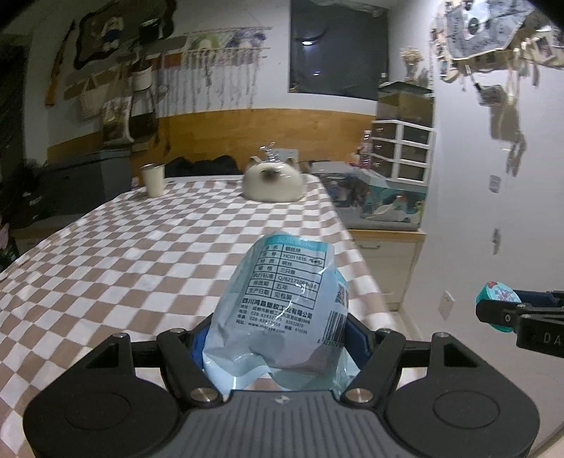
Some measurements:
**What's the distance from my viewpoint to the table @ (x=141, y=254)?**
0.41 m or so.

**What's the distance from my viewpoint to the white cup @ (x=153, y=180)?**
0.73 m or so.

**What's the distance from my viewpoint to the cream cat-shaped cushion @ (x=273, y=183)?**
0.66 m or so.

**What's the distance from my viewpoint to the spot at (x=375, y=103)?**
1.40 m or so.

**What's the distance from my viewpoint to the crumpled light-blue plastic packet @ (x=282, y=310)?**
0.12 m or so.

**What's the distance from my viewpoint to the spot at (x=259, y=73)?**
1.33 m or so.

